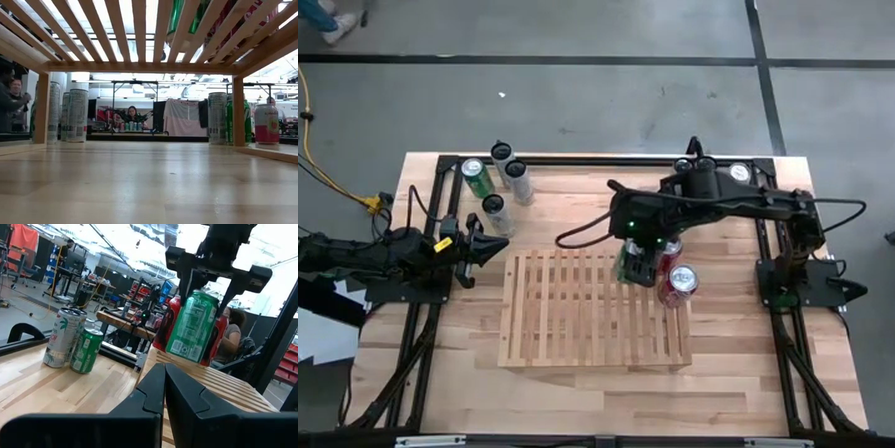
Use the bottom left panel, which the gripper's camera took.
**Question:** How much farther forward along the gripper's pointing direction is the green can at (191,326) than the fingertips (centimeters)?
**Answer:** 24

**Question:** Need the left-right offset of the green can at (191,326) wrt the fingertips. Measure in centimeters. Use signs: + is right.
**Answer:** +7

